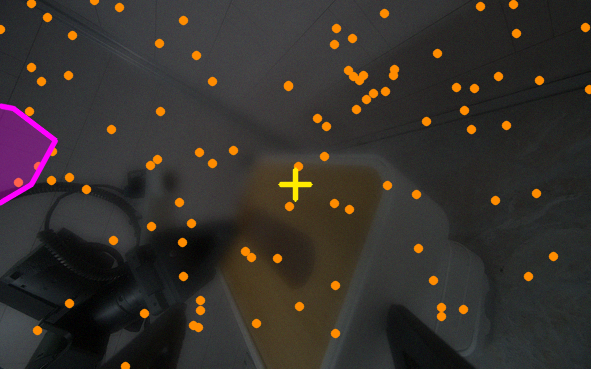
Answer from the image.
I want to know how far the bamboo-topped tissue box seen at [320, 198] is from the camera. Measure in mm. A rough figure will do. 125 millimetres
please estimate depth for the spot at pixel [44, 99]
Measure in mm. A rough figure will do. 511 millimetres
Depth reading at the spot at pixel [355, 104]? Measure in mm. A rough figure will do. 528 millimetres
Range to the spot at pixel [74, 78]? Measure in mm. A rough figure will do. 537 millimetres
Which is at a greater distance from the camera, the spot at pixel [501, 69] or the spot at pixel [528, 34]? The spot at pixel [501, 69]
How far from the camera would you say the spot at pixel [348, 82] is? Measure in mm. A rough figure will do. 472 millimetres
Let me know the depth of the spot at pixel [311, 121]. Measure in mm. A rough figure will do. 672 millimetres
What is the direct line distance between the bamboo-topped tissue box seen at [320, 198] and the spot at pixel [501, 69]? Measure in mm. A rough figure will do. 442 millimetres
